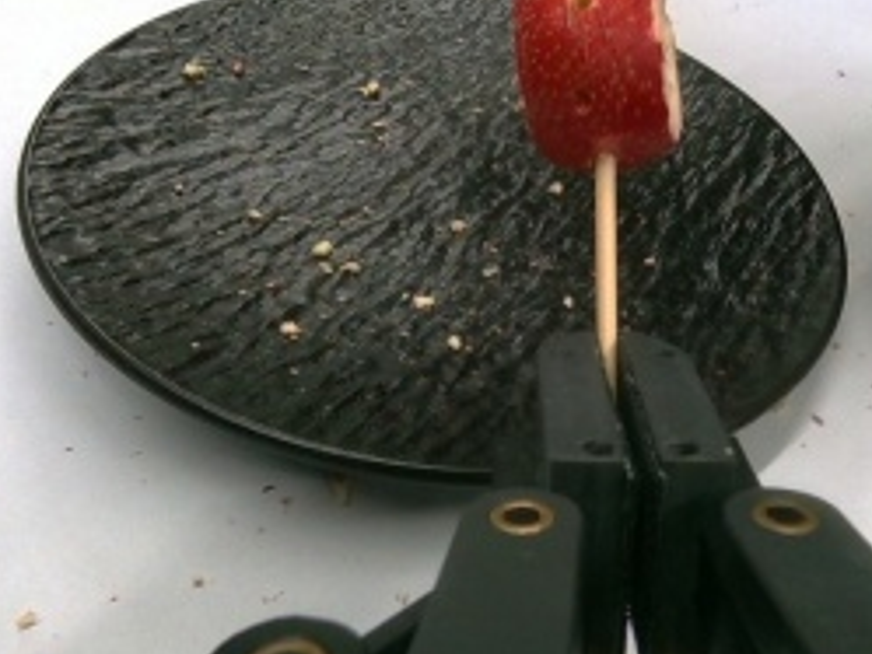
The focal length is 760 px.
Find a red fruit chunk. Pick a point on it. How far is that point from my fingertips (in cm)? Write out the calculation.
Where the fingertips would meet: pixel (591, 404), depth ≈ 11.4 cm
Red fruit chunk: pixel (593, 40), depth ≈ 9.6 cm
Ahead = object depth - fingertip depth = 9.6 - 11.4 = -1.8 cm
Right of the fingertips ≈ -0.1 cm
Down from the fingertips ≈ -4.7 cm
Total distance = sqrt(ahead^2 + right^2 + down^2) = sqrt((-1.8)^2 + (-0.1)^2 + (-4.7)^2) = 5.0 cm
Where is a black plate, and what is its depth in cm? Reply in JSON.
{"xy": [292, 120], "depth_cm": 21.8}
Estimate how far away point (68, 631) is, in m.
0.127
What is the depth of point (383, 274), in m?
0.184
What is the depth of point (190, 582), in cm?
13.6
